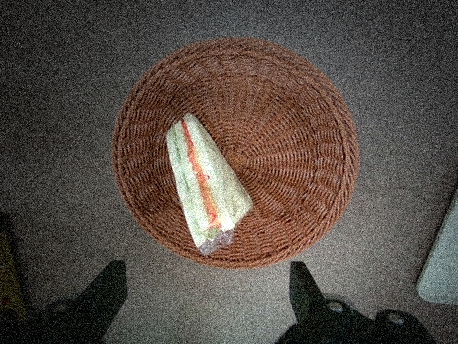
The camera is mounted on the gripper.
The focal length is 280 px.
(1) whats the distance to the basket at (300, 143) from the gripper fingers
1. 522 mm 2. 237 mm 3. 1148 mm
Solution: 2.
